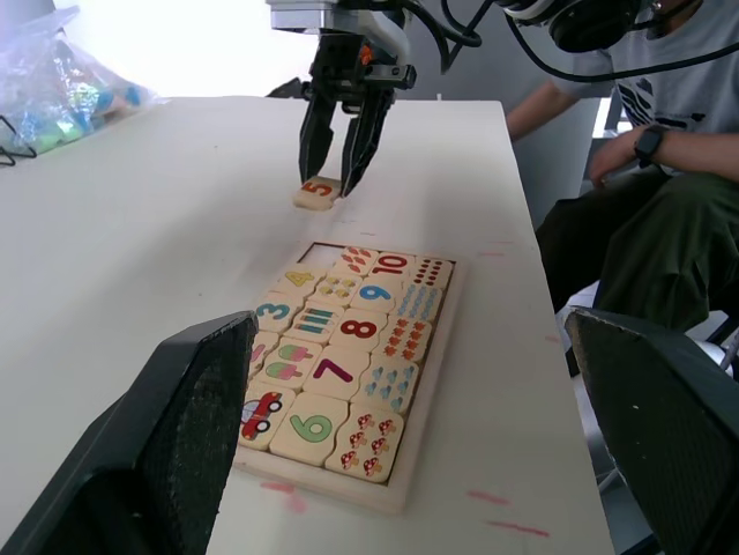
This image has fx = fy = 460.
What is the distance between the camera and pixel 733,243? I need it in m. Reply in plain English.

The estimated depth of pixel 733,243 from the camera is 0.772 meters.

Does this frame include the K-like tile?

no

